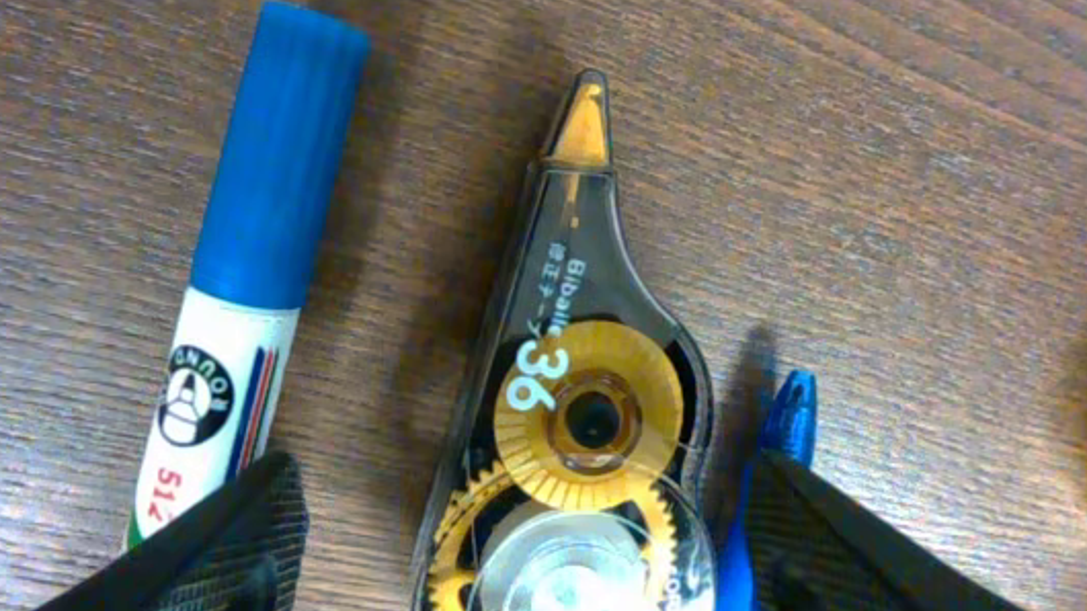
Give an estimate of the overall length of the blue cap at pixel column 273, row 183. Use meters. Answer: 0.038m.
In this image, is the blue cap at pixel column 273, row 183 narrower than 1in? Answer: Yes.
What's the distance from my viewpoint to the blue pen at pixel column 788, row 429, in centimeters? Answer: 10.9cm.
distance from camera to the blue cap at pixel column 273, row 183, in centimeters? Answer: 8.5cm.
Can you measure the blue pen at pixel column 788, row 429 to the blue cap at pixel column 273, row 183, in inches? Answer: 3.4in.
